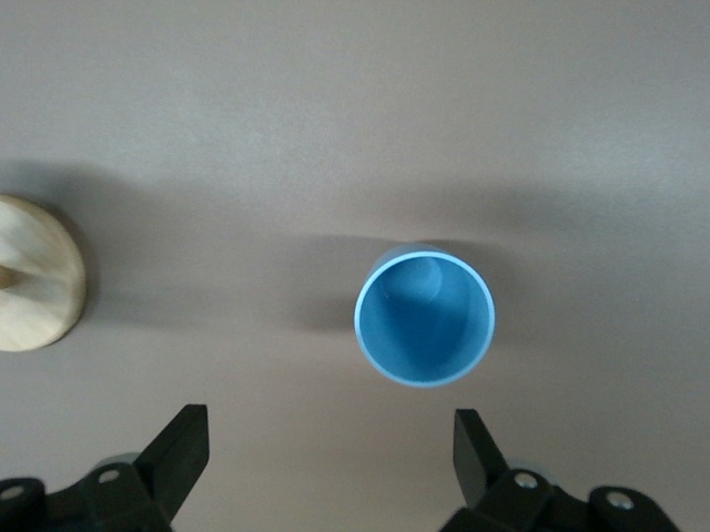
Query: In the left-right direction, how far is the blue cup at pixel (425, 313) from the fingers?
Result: Close to 2.5 inches right.
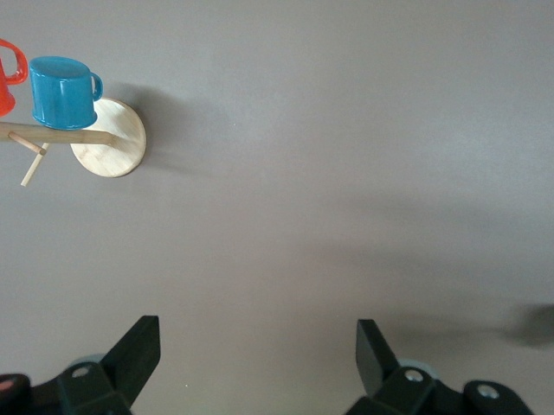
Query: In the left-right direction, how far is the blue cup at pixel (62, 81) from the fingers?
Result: Close to 10.0 inches left.
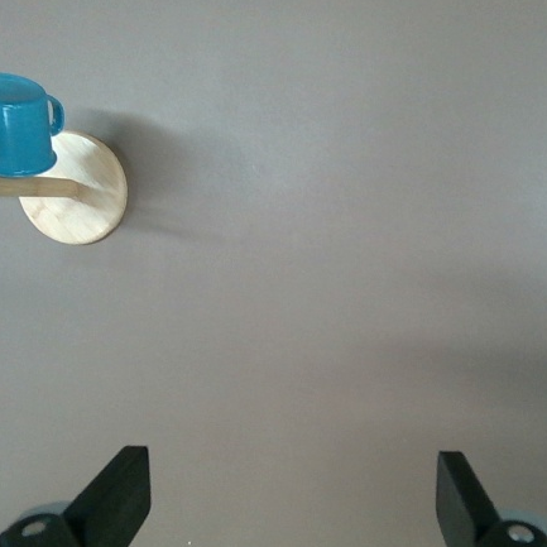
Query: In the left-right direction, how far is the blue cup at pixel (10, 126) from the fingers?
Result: Close to 10.4 inches left.
